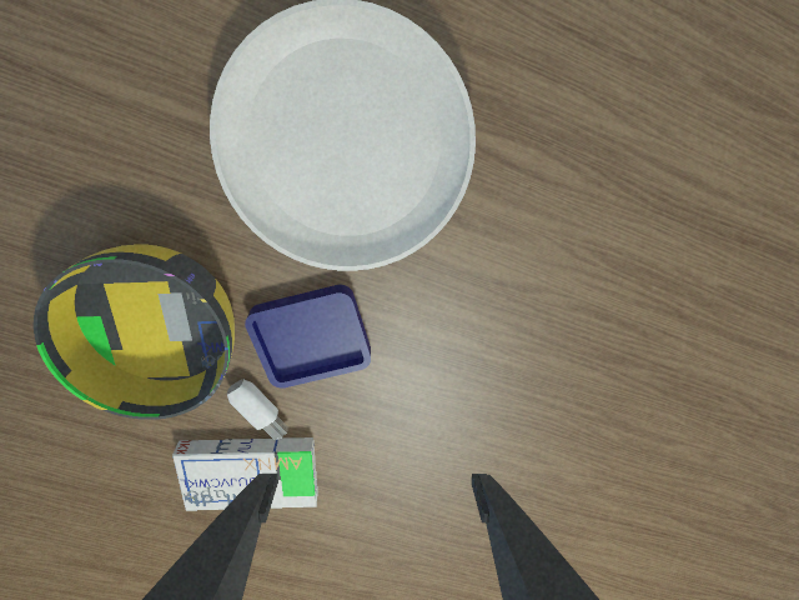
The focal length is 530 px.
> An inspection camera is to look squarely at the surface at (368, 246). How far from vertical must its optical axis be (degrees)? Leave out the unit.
34
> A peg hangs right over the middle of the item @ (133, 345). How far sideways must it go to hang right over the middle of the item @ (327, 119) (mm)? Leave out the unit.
164
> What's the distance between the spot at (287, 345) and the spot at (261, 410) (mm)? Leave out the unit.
50
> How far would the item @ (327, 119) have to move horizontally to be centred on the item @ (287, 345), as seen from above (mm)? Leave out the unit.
123
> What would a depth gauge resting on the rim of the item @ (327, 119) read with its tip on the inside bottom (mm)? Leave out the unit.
13
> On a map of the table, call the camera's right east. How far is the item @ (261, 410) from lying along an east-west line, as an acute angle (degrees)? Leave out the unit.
57
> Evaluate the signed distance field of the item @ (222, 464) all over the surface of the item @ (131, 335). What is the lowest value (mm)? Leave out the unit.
48
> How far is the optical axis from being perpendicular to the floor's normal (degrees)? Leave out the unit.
63
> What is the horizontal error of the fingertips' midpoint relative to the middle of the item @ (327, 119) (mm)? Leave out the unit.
78
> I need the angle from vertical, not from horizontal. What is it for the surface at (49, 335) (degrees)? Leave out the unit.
3
